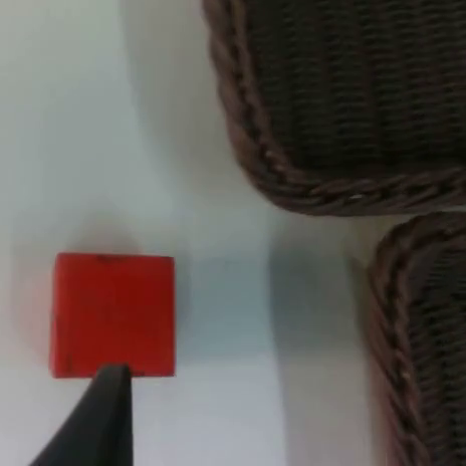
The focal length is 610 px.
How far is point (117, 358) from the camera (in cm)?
24.2
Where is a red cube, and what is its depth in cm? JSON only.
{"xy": [114, 317], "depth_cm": 24.5}
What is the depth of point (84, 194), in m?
0.301
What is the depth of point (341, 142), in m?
0.316
